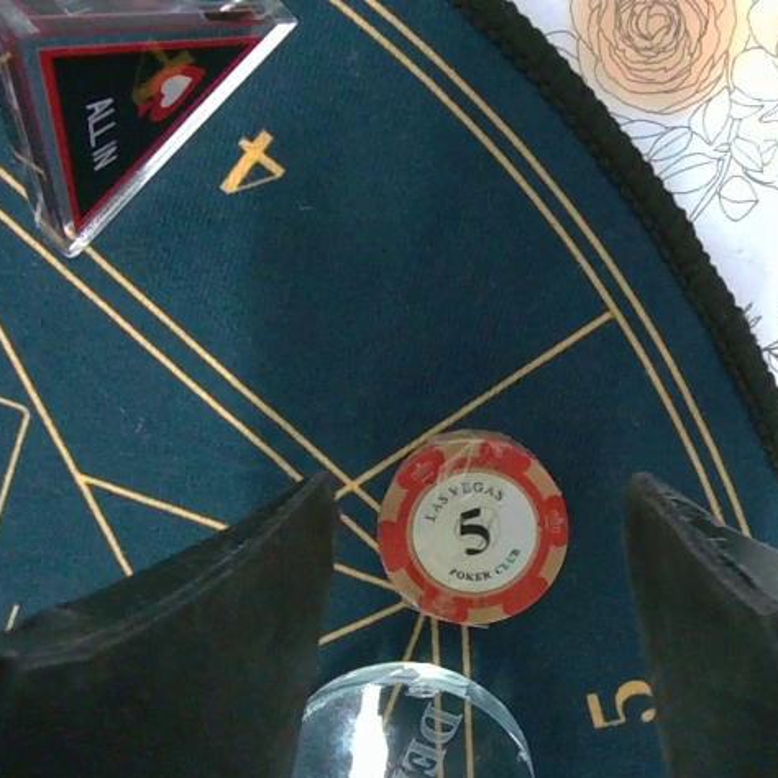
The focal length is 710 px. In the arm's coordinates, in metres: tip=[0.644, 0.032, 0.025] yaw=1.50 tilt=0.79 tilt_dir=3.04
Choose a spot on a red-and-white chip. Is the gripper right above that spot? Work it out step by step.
Red-and-white chip: at (471, 521)
Spot straight below the gripper: (477, 489)
Error right in the picture ~ -0.002 m
Error up in the picture ~ -0.006 m
Picture right, in the arm's axes = (cos(yaw), sin(yaw)) = (cos(1.50), sin(1.50)) = (0.071, 0.997)
Picture up, in the arm's axes = (-sin(yaw), cos(yaw)) = (-0.997, 0.071)
Move = error right * picture right + error up * picture up = -0.002 * (0.071, 0.997) + (-0.006) * (-0.997, 0.071) = (0.006, -0.002) m
Target = tip + move = (0.644, 0.032) + (0.006, -0.002) = (0.650, 0.030) m
Distance to move = sqrt(0.006**2 + (-0.002)**2) = 0.006 m
Lined up (within 0.02 m)? 0.006 < 0.02, so yes
